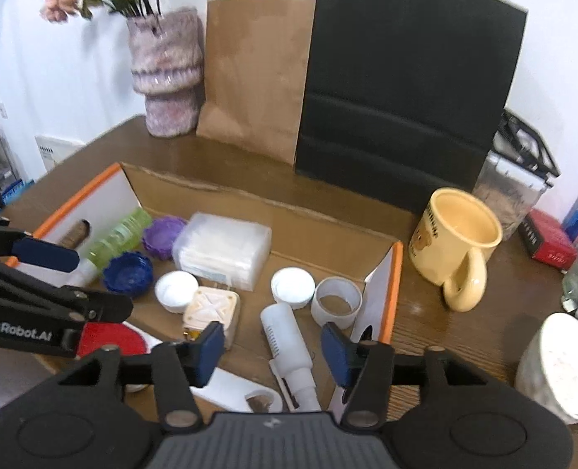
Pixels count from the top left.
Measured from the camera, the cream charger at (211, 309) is 10 inches away.
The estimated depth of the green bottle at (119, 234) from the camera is 12 inches.
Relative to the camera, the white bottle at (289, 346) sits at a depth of 9 inches.
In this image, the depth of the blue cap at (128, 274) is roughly 11 inches.
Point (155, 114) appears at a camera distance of 20 inches.
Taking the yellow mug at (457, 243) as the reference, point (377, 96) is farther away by 3 inches.
